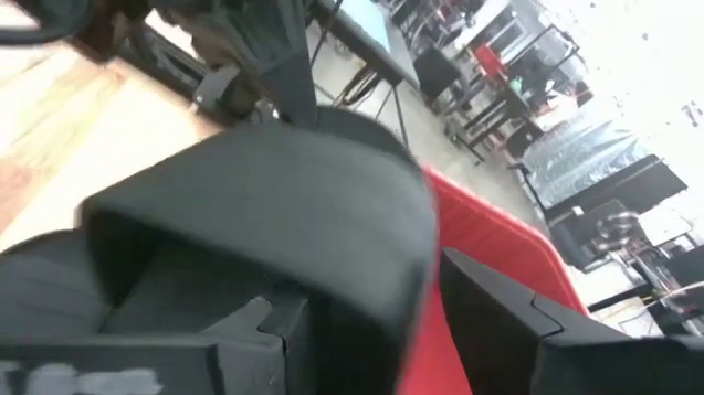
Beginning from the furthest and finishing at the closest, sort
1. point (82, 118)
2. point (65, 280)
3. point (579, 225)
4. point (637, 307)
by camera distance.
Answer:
1. point (579, 225)
2. point (637, 307)
3. point (82, 118)
4. point (65, 280)

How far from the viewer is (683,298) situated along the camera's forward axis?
2287 mm

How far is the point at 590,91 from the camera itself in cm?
470.4

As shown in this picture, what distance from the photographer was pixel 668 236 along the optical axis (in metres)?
3.323

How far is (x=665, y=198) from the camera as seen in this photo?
11.722ft

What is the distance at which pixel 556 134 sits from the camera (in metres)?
4.958

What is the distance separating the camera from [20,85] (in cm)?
38.8

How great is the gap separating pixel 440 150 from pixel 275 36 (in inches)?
166.40

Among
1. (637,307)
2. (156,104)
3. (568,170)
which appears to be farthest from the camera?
(568,170)

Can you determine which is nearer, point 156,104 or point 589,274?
point 156,104

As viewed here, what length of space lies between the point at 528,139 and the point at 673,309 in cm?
326.3

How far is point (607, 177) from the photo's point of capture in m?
4.199

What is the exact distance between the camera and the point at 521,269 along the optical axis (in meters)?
0.584

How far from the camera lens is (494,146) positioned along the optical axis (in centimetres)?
524.2

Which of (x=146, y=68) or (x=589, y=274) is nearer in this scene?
(x=146, y=68)

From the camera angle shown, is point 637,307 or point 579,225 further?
point 579,225

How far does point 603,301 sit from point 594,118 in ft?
9.349

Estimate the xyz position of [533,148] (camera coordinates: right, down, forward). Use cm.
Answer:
(259.0, -70.2, 509.0)

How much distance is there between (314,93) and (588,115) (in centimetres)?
563.5

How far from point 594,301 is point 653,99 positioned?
110.45 inches

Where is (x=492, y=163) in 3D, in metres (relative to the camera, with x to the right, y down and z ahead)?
(2.084, -0.499, 5.304)

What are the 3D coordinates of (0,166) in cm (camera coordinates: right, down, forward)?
(-32.6, -2.9, 33.2)

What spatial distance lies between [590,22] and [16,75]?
5.953 m
